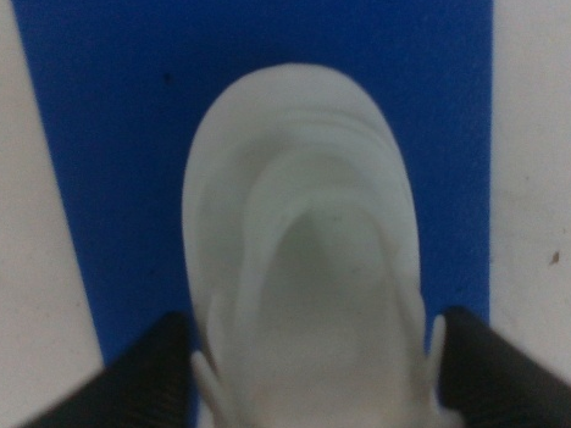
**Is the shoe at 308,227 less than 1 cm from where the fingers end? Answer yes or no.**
no

